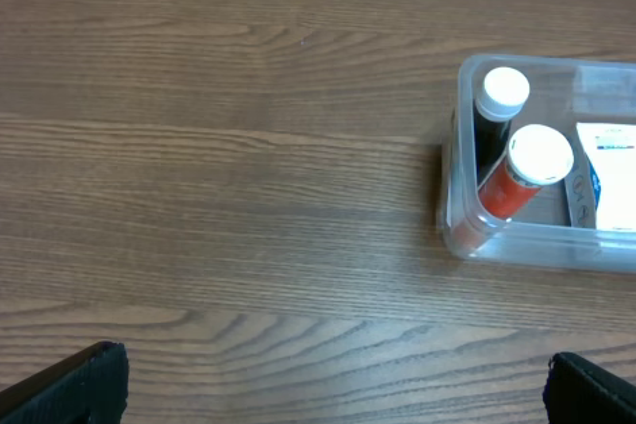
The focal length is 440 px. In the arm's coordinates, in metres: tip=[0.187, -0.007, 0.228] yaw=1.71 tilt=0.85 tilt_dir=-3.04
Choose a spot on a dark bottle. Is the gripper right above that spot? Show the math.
Dark bottle: at (492, 131)
Spot straight below the gripper: (318, 385)
Offset right in the image ≈ 0.113 m
Offset up in the image ≈ 0.161 m
Image right, in the arm's axes = (cos(yaw), sin(yaw)) = (cos(1.71), sin(1.71)) = (-0.139, 0.990)
Image up, in the arm's axes = (-sin(yaw), cos(yaw)) = (-0.990, -0.139)
Move = offset right · image right + offset up · image up = 0.113 · (-0.139, 0.990) + 0.161 · (-0.990, -0.139) = (-0.175, 0.089) m
Goal = tip + move = (0.187, -0.007) + (-0.175, 0.089) = (0.012, 0.082) m
Length of the move = √((-0.175)² + 0.089²) = 0.196 m
Lined up (within 0.02 m)? 0.196 ≥ 0.02, so no
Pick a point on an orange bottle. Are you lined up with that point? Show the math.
Orange bottle: at (516, 187)
Spot straight below the gripper: (318, 385)
Offset right in the image ≈ 0.106 m
Offset up in the image ≈ 0.103 m
Image right, in the arm's axes = (cos(yaw), sin(yaw)) = (cos(1.71), sin(1.71)) = (-0.139, 0.990)
Image up, in the arm's axes = (-sin(yaw), cos(yaw)) = (-0.990, -0.139)
Move = offset right · image right + offset up · image up = 0.106 · (-0.139, 0.990) + 0.103 · (-0.990, -0.139) = (-0.117, 0.091) m
Goal = tip + move = (0.187, -0.007) + (-0.117, 0.091) = (0.070, 0.084) m
Length of the move = √((-0.117)² + 0.091²) = 0.148 m
Lined up (within 0.02 m)? 0.148 ≥ 0.02, so no
